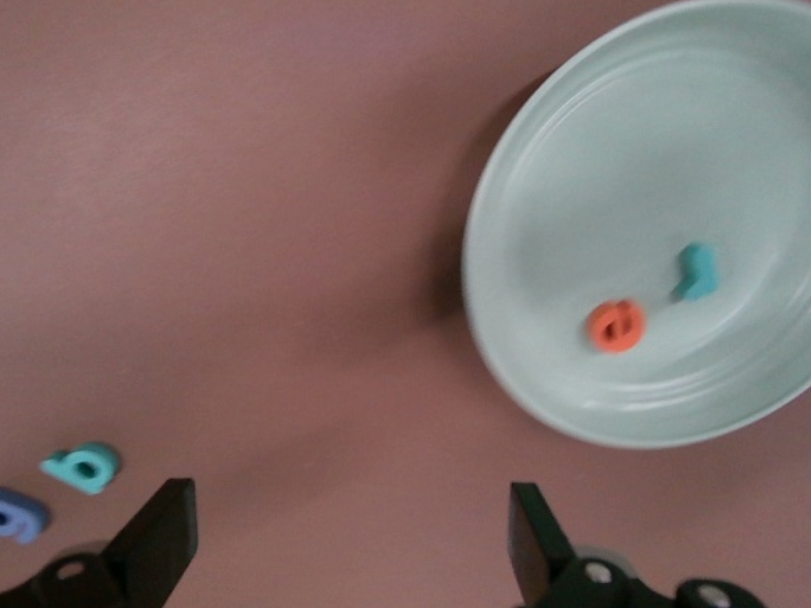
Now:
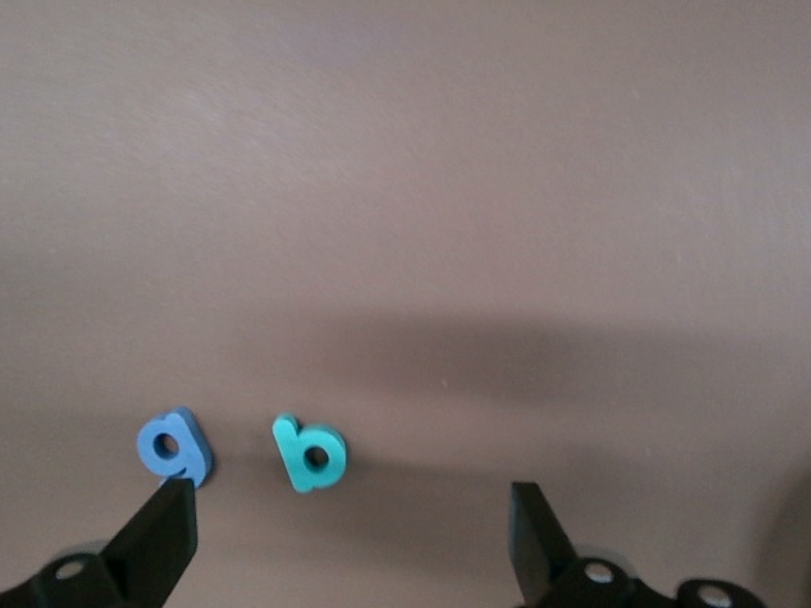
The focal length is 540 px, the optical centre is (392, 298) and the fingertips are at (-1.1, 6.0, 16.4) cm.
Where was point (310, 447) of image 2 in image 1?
[76, 465]
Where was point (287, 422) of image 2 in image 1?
[49, 460]
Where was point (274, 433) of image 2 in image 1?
[48, 471]
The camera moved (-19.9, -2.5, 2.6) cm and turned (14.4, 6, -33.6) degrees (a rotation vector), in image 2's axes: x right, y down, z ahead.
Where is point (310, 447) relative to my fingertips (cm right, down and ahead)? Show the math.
In image 1: (76, 465)
Lens distortion: small
With the camera's turn undone = (76, 465) rotated by (-14.4, -6, 33.6) degrees = (-118, 376)
Disparity in x = -118 - 310 = -428 px
Pixels from centre = -118 - 392 = -510 px
Depth = (focal length · move right - pixels from centre · move ahead) / disparity = (540 · (-19.9) - (-510) · 2.6) / (-428) = (-10746 - (-1326)) / (-428) = -9420 / (-428) = 22.0 cm
Right of the camera = (x - centre x) · depth / focal length = (310 - 392) · 22.0 / 540 = -3.3 cm
Down from the camera = (y - centre y) · depth / focal length = (447 - 298) · 22.0 / 540 = 6.1 cm
Offset = (right, down, depth) - fingertips = (-3.3, 6.1, 22.0) - (-1.1, 6.0, 16.4) = (-2.2, 0.1, 5.6) cm
Between the fingers? no
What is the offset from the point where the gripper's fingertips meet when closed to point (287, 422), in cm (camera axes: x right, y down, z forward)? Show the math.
In image 1: (49, 460)
Lens distortion: small
With the camera's turn undone = (49, 460) rotated by (-14.4, -6, 33.6) degrees = (-140, 354)
Disparity in x = -140 - 287 = -427 px
Pixels from centre = -140 - 392 = -532 px
Depth = (focal length · move right - pixels from centre · move ahead) / disparity = (540 · (-19.9) - (-532) · 2.6) / (-427) = (-10746 - (-1383.2)) / (-427) = -9362.8 / (-427) = 21.9 cm
Right of the camera = (x - centre x) · depth / focal length = (287 - 392) · 21.9 / 540 = -4.3 cm
Down from the camera = (y - centre y) · depth / focal length = (422 - 298) · 21.9 / 540 = 5.0 cm
Offset = (right, down, depth) - fingertips = (-4.3, 5.0, 21.9) - (-1.1, 6.0, 16.4) = (-3.2, -1.0, 5.5) cm
Between the fingers? no
